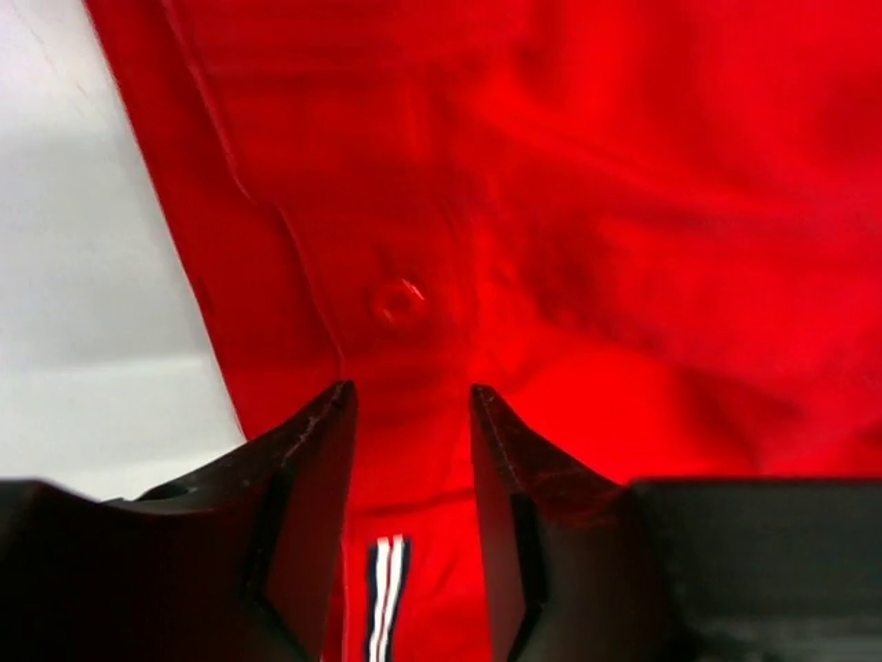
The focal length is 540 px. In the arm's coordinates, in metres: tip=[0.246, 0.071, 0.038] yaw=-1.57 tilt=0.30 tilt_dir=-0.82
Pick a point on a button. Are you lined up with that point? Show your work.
Button: pixel (397, 301)
Going straight down, the gripper lands at: (401, 361)
Offset right in the image ≈ 0.000 m
Offset up in the image ≈ 0.019 m
Image right, in the arm's axes = (cos(yaw), sin(yaw)) = (cos(-1.57), sin(-1.57)) = (0.001, -1.000)
Image up, in the arm's axes = (-sin(yaw), cos(yaw)) = (1.000, 0.001)
Move = offset right · image right + offset up · image up = 0.000 · (0.001, -1.000) + 0.019 · (1.000, 0.001) = (0.019, 0.000) m
New position = tip + move = (0.246, 0.071) + (0.019, 0.000) = (0.265, 0.071) m
Distance to move = √(0.019² + 0.000²) = 0.019 m
Lined up (within 0.02 m)? 0.019 < 0.02, so yes
